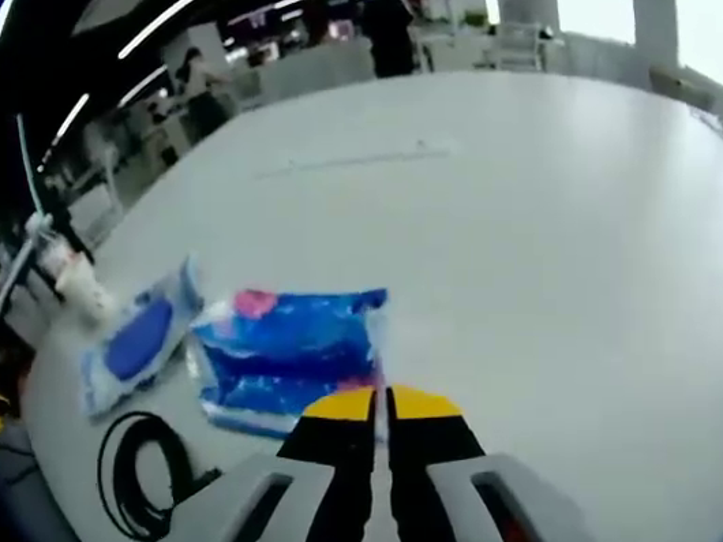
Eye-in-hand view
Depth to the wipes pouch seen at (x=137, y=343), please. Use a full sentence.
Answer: The wipes pouch seen at (x=137, y=343) lies at roughly 212 mm from the camera.
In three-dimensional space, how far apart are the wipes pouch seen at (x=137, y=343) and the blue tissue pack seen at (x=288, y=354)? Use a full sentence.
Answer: A straight line from the wipes pouch seen at (x=137, y=343) to the blue tissue pack seen at (x=288, y=354) would be 182 mm long.
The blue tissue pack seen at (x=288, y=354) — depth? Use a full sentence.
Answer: From where the picture was taken, the blue tissue pack seen at (x=288, y=354) is about 164 mm away.
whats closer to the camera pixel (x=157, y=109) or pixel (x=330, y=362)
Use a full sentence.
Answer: The nearer to the camera, of pixel (x=157, y=109) and pixel (x=330, y=362), is pixel (x=330, y=362).
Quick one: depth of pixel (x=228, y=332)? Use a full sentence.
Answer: Pixel (x=228, y=332) lies at roughly 178 mm from the camera.
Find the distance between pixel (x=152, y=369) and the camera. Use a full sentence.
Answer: Relative to the camera, pixel (x=152, y=369) sits at a depth of 185 mm.
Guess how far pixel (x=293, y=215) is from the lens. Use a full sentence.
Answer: The range from the camera to pixel (x=293, y=215) is 306 mm.
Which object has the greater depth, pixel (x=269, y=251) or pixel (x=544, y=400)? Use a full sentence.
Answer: Of pixel (x=269, y=251) and pixel (x=544, y=400), the more remote from the camera is pixel (x=269, y=251).
